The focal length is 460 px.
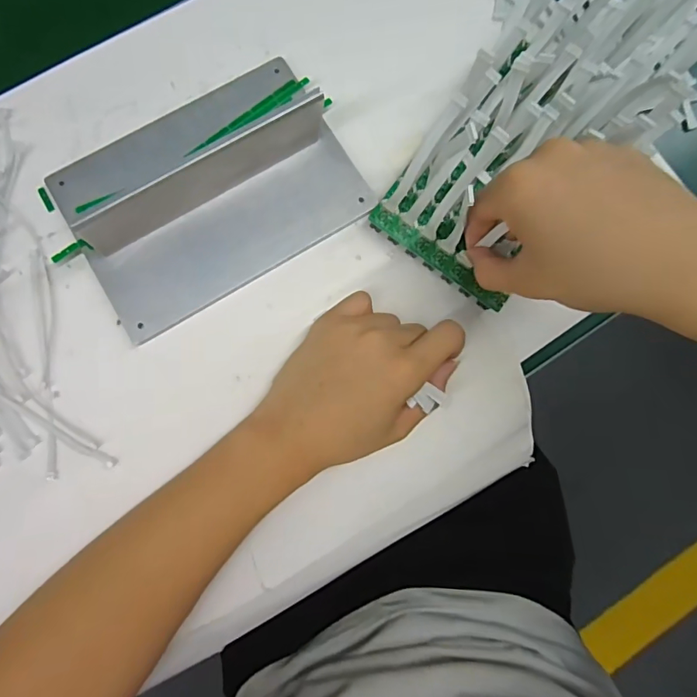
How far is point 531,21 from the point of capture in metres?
0.28

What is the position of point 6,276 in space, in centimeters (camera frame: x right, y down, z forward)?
(-24.3, -5.1, 29.8)

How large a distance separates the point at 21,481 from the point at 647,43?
0.50m

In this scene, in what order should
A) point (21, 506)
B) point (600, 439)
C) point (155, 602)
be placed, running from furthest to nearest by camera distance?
point (600, 439) → point (21, 506) → point (155, 602)

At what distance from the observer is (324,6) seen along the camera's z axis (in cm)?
34.7

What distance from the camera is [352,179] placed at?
334 millimetres

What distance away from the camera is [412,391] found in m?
0.28

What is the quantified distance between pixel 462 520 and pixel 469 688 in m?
0.31

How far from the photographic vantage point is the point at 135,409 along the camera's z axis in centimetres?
31.1

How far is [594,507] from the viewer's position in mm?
968

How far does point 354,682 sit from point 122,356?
11.20 inches

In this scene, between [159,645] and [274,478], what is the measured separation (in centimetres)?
11.2

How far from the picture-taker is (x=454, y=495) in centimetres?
35.8

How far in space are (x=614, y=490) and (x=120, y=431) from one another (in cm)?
91.8

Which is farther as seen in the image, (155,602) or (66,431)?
(66,431)

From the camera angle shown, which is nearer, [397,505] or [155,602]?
[155,602]

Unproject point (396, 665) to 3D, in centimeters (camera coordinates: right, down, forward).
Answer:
(3.3, 23.6, 37.9)

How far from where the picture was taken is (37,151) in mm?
308

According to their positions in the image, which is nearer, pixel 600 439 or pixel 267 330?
pixel 267 330

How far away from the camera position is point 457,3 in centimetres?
36.9

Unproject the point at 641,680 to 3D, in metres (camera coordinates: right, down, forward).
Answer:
(0.536, 0.612, 0.999)

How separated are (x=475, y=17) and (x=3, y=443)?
480 mm

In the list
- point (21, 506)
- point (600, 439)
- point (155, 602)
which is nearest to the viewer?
point (155, 602)
